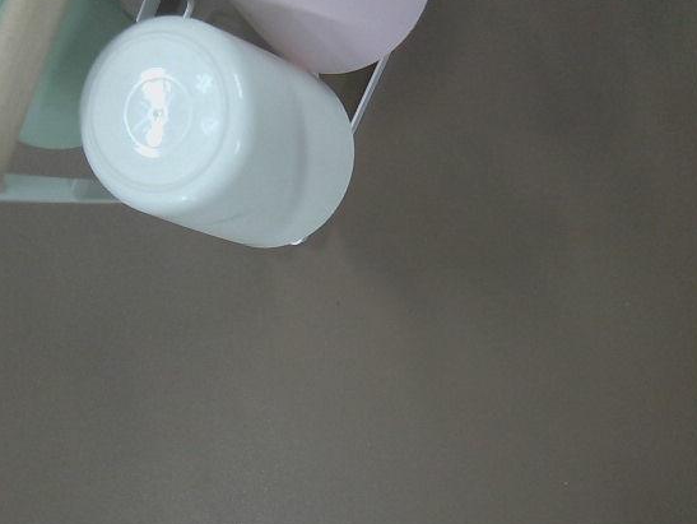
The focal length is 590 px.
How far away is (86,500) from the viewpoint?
1.225 ft

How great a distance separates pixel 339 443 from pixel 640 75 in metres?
0.254

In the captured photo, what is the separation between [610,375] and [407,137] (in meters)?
0.169

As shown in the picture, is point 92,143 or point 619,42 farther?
point 619,42

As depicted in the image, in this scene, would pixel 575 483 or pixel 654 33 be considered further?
pixel 575 483

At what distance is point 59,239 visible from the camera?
35.6 cm

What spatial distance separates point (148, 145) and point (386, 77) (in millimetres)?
179

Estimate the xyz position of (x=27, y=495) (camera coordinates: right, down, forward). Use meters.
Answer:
(-0.209, 0.152, 0.379)

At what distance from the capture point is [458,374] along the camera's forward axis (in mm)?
330

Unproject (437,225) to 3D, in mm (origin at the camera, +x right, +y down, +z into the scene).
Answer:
(48, -20, 323)

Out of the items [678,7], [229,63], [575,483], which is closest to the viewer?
[229,63]

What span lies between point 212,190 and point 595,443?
26.1 centimetres

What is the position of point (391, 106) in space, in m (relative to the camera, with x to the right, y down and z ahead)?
(0.023, -0.083, 0.319)

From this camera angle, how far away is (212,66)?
165mm

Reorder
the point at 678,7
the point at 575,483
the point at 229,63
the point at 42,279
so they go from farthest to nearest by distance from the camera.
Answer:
1. the point at 42,279
2. the point at 575,483
3. the point at 678,7
4. the point at 229,63

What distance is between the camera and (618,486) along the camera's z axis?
323 mm

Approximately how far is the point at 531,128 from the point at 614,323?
112 mm

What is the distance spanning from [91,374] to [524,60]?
12.12 inches

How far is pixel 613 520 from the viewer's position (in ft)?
1.068

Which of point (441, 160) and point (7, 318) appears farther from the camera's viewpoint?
point (7, 318)

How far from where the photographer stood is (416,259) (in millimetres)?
326

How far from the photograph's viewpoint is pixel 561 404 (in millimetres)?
323

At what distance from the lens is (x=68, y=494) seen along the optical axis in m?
0.375
